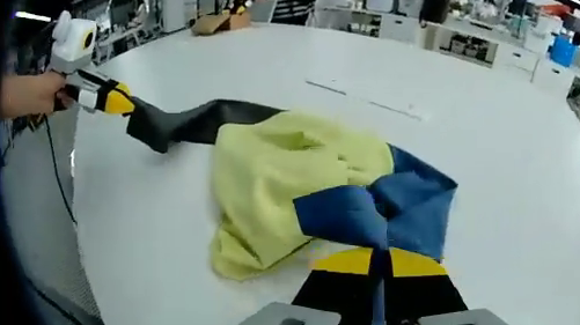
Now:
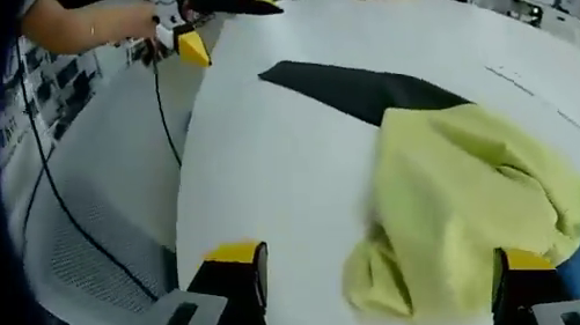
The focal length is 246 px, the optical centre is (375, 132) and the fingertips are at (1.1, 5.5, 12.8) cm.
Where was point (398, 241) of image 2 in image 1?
[233, 214]
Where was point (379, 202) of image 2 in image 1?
[219, 197]
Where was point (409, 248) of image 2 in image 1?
[239, 213]
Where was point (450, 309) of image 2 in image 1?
[280, 243]
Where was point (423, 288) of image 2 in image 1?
[256, 237]
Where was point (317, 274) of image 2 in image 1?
[189, 260]
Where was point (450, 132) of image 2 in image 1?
[264, 134]
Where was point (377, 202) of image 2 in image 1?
[219, 198]
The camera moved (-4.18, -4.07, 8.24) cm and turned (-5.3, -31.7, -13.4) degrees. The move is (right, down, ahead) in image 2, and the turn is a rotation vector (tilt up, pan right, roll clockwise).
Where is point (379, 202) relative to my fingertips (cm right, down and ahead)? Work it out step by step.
Match in image 1: (219, 197)
Lens distortion: noticeable, but triangulation still works here
Corrected for the turn = (219, 197) rotated by (5.3, 31.7, 13.4) degrees = (366, 148)
Shift in y = 148 - 202 = -54 px
Pixels from centre = 148 - 132 = 16 px
Depth = (focal length * move down - pixels from centre * move ahead) / shift = (246 * (-4.07) - 16 * 8.24) / (-54) = (-1001.22 - 131.84) / (-54) = -1133.06 / (-54) = 21.0 cm
Right of the camera ~ 0.3 cm
Down from the camera ~ 6.2 cm
Offset = (right, down, depth) - fingertips = (0.3, 6.2, 21.0) - (1.1, 5.5, 12.8) = (-0.8, 0.7, 8.2) cm
Between the fingers? no
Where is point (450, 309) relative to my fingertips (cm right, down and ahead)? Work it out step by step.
Match in image 1: (280, 243)
Lens distortion: too large to triangulate
Depth ~ 13.7 cm
Right of the camera ~ 5.4 cm
Down from the camera ~ 12.7 cm
Offset = (right, down, depth) - fingertips = (5.4, 12.7, 13.7) - (1.1, 5.5, 12.8) = (4.3, 7.2, 0.9) cm
Between the fingers? no
